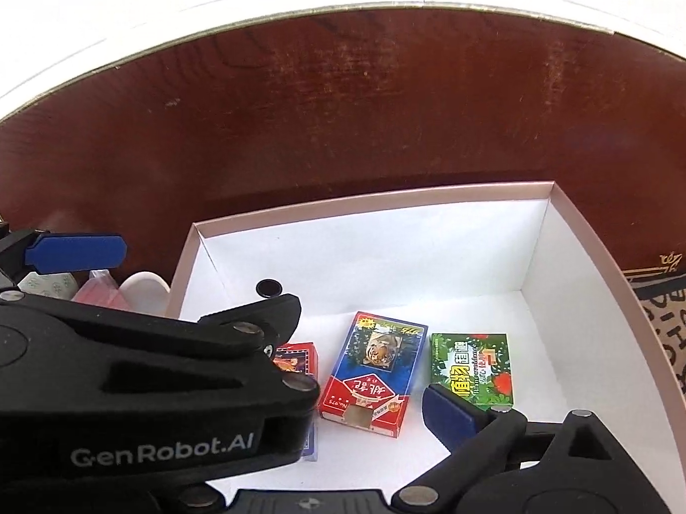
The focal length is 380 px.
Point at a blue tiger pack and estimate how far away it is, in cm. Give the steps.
Location: (372, 374)
Opposite edges: (336, 360), (412, 383)
Size in the image = sqrt((412 - 336)^2 + (383 - 360)^2) = 79 px
Physical size ≈ 5.9 cm
Distance from the camera = focal length * physical size / size in the image = 380 * 5.9 / 79 = 28.4 cm
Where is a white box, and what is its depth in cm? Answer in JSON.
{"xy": [565, 254], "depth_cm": 21.6}
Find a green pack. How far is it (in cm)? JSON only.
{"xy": [472, 367], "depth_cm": 24.7}
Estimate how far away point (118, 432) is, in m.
0.052
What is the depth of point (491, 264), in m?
0.275
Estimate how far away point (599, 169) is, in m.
0.211
